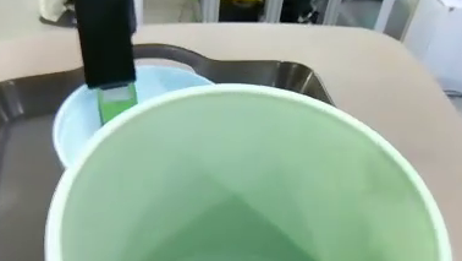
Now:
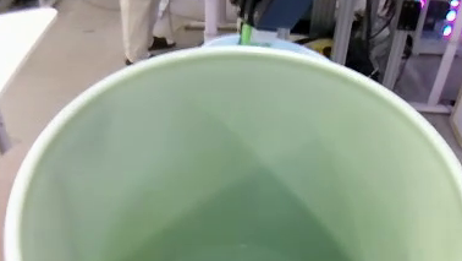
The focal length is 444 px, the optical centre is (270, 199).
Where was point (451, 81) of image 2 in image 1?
[392, 23]
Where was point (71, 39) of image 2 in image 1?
out of view
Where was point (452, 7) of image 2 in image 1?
out of view
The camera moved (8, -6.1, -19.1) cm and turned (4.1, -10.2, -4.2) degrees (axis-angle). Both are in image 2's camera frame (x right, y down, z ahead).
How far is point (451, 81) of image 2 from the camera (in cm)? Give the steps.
In image 1: (392, 23)
Lens distortion: too large to triangulate
Depth by eye ≈ 241.4 cm
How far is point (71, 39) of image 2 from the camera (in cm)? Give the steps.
In image 1: out of view, so can't triangulate
Depth by eye ≈ 255.9 cm
